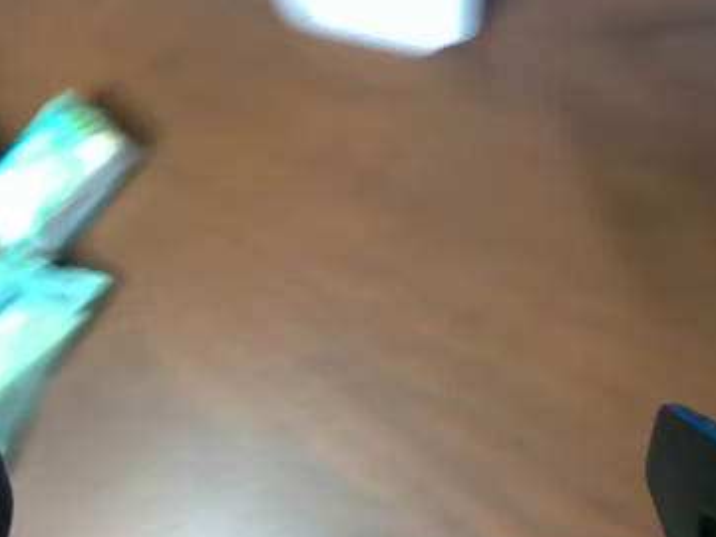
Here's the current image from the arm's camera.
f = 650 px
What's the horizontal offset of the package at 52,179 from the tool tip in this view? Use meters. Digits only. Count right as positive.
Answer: -0.132
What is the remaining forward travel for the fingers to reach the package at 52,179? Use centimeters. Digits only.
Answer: 23.6
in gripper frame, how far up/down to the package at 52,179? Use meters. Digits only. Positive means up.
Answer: -0.034
